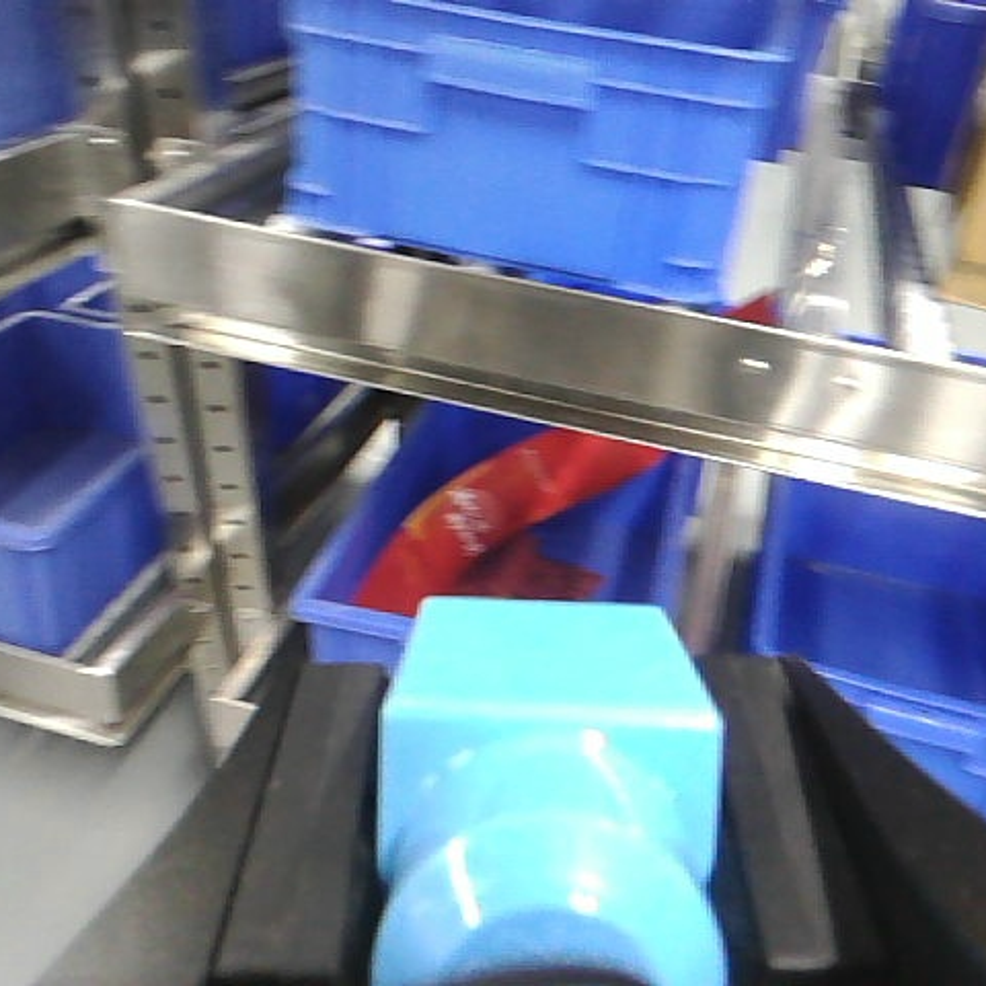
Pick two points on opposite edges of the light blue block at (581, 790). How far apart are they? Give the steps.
Real size ≈ 3.3 cm
Opposite edges: (376, 790), (724, 790)
Size in the image = 724 − 376 = 348 px
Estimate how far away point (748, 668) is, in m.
0.111
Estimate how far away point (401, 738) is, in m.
0.095
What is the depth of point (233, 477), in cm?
110.4
